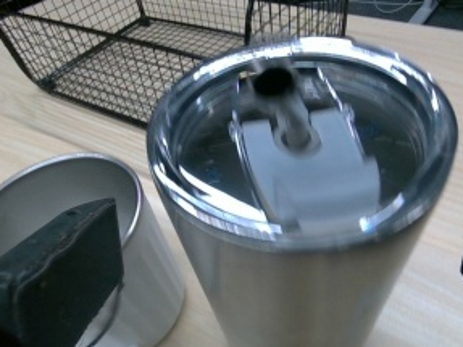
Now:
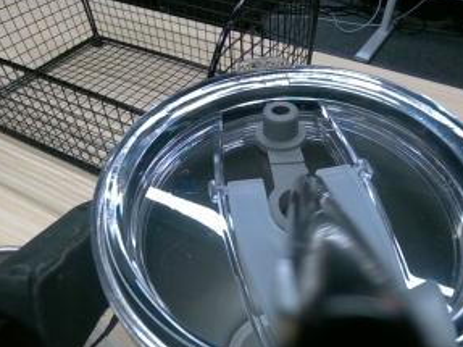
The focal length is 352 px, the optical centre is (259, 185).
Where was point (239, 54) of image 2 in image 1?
[277, 21]
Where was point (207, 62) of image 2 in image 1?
[246, 31]
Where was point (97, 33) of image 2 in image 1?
[144, 13]
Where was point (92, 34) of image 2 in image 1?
[140, 15]
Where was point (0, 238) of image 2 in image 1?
hidden
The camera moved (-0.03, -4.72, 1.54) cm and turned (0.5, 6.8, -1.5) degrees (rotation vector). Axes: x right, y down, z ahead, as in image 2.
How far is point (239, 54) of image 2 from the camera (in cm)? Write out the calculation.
In image 1: (277, 21)
Lens distortion: small
Without the rotation = (277, 21) rotated by (-0.5, -6.8, 1.5) degrees = (239, 25)
Shift in y = 25 - 54 = -29 px
Pixels from centre = 25 - 185 = -160 px
Depth = (focal length · move down - pixels from centre · move ahead) / shift = (352 · (-4.72) - (-160) · 1.54) / (-29) = (-1661.44 - (-246.4)) / (-29) = -1415.04 / (-29) = 48.8 cm
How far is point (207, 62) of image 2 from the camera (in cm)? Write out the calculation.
In image 1: (246, 31)
Lens distortion: small
Without the rotation = (246, 31) rotated by (-0.5, -6.8, 1.5) degrees = (208, 32)
Shift in y = 32 - 62 = -30 px
Pixels from centre = 32 - 185 = -153 px
Depth = (focal length · move down - pixels from centre · move ahead) / shift = (352 · (-4.72) - (-153) · 1.54) / (-30) = (-1661.44 - (-235.62)) / (-30) = -1425.82 / (-30) = 47.5 cm
